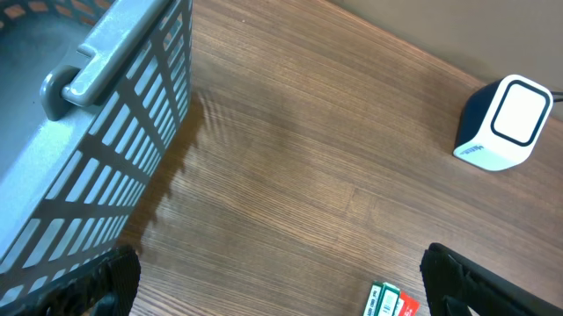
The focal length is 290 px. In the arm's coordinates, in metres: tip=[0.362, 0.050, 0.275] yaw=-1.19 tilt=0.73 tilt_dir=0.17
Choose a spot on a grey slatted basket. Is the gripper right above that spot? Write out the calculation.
Grey slatted basket: pixel (97, 53)
Going straight down, the gripper lands at: (240, 238)
Offset right in the image ≈ -0.070 m
Offset up in the image ≈ 0.074 m
Image right, in the arm's axes = (cos(yaw), sin(yaw)) = (cos(-1.19), sin(-1.19)) = (0.372, -0.928)
Image up, in the arm's axes = (-sin(yaw), cos(yaw)) = (0.928, 0.372)
Move = offset right × image right + offset up × image up = -0.070 × (0.372, -0.928) + 0.074 × (0.928, 0.372) = (0.043, 0.092) m
Goal = tip + move = (0.362, 0.050) + (0.043, 0.092) = (0.405, 0.142) m
Distance to move = √(0.043² + 0.092²) = 0.102 m
Lined up (within 0.02 m)? 0.102 ≥ 0.02, so no
